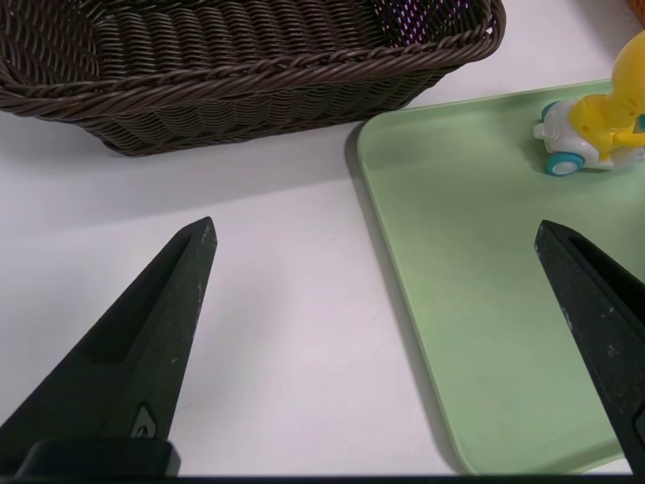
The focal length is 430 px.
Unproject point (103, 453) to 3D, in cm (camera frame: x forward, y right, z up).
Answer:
(5.8, -2.9, -2.8)

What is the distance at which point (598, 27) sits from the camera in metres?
0.413

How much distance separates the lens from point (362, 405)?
26.3cm

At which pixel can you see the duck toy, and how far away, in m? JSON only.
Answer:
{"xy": [623, 101], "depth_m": 0.272}

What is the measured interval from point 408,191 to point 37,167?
0.267m

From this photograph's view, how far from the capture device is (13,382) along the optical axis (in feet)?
0.845

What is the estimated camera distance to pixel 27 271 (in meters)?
0.284

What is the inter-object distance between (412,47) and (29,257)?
276 millimetres

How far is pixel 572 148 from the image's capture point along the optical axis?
312 mm

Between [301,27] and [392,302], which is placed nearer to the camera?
[392,302]

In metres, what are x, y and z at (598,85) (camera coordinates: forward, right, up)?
(0.368, 0.243, 0.138)

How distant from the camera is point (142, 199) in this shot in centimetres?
31.0

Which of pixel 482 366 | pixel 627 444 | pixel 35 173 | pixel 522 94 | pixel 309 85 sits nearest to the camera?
pixel 627 444

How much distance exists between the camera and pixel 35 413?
0.065m

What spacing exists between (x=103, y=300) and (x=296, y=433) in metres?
0.147

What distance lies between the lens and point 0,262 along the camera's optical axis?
0.286m

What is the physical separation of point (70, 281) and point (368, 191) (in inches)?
8.27

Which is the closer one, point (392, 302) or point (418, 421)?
point (418, 421)
